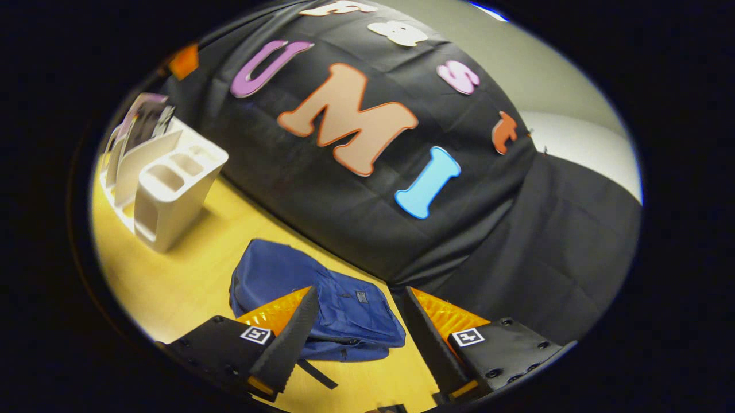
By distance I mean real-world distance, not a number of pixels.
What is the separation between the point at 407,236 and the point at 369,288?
30.6 cm

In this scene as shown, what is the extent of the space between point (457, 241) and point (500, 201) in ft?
1.08

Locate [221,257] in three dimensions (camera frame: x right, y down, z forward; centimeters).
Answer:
(-30.4, 10.6, 28.2)

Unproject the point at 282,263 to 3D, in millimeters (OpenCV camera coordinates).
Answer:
(-172, 116, 328)

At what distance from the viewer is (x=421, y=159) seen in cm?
61.4

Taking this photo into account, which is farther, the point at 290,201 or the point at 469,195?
the point at 469,195

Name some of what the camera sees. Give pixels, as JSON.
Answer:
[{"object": "counter", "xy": [172, 281]}]

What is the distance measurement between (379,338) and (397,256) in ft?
1.51

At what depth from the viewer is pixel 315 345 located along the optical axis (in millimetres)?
212

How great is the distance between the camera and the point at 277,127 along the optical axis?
0.47 m

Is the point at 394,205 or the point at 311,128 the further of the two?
the point at 394,205

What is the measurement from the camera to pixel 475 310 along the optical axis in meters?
0.65

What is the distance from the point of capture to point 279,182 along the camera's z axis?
55.6 centimetres

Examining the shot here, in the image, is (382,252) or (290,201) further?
(382,252)

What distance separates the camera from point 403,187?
0.64 m

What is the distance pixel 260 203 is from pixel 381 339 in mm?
617

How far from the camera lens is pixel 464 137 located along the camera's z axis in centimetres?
61.4

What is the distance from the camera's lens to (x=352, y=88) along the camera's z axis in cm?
44.7
